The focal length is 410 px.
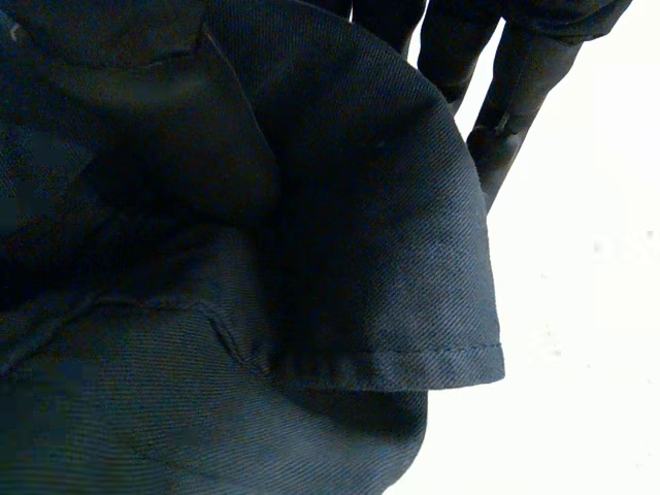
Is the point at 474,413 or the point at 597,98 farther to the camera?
the point at 597,98

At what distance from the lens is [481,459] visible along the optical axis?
1.394 feet

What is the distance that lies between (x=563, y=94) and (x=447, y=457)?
0.508 meters

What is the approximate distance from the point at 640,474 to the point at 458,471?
0.559 ft

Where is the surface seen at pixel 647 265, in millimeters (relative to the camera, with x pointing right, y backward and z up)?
(369, -463, -25)

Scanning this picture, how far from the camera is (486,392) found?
448 millimetres

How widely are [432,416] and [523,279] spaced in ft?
0.636

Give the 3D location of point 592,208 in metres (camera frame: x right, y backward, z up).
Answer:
(0.331, -0.502, 0.044)

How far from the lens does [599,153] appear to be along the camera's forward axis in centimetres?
52.8

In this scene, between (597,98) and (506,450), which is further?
(597,98)

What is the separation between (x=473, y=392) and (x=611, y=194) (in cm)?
30.2

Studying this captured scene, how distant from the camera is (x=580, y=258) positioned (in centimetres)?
48.3

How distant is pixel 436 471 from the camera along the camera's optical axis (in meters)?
0.429

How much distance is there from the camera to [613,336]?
0.443 m

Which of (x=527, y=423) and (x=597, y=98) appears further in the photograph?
(x=597, y=98)

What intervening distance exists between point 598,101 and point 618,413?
405 mm

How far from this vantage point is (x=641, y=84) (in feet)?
1.814

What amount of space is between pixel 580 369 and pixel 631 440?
0.076m

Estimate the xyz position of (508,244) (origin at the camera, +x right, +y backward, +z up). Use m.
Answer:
(0.229, -0.508, -0.001)

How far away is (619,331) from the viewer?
44.4cm

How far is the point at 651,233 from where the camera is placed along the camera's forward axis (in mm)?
476
